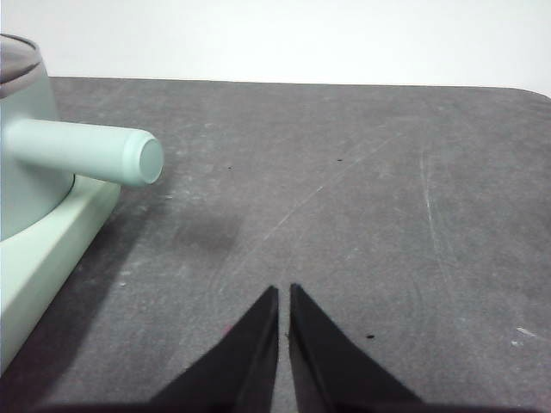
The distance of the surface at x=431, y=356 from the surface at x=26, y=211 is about 261mm.
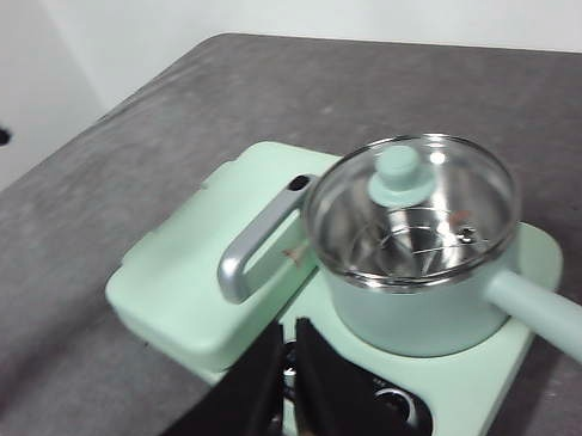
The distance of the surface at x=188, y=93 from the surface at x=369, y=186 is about 637mm.
